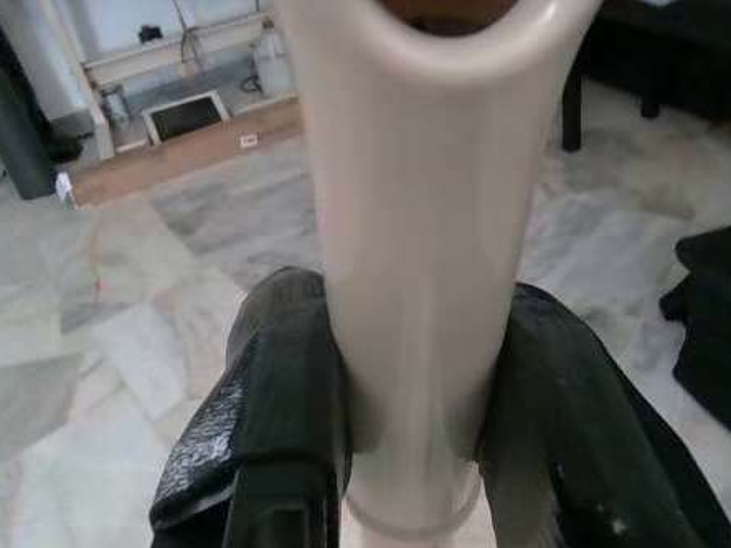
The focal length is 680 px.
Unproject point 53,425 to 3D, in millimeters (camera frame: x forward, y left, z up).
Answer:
(1176, 546, -264)

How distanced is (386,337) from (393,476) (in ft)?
0.09

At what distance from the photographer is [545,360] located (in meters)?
0.07

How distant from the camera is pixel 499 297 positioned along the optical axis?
7.4 centimetres

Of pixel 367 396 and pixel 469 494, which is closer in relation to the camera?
pixel 367 396

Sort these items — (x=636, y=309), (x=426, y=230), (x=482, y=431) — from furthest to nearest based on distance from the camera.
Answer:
(x=636, y=309)
(x=482, y=431)
(x=426, y=230)

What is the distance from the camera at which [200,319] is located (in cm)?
133.9

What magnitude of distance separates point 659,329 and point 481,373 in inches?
44.68

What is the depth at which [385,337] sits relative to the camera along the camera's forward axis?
7.3 centimetres

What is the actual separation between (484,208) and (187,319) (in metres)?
1.34

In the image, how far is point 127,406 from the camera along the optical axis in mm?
1178

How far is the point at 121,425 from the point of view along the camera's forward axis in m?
1.15

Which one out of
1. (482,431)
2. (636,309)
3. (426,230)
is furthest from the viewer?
(636,309)

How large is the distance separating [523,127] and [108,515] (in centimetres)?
109.1

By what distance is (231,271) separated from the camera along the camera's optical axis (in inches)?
57.09

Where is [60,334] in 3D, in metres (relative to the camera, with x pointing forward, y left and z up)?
(1.379, 0.627, -0.123)

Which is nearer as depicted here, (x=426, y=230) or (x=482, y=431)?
(x=426, y=230)

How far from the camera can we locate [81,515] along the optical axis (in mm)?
1014

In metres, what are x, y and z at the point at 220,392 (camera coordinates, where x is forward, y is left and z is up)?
(0.075, 0.016, -0.013)

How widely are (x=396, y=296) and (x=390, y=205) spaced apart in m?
0.01

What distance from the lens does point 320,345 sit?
0.253ft

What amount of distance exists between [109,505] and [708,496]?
1092mm
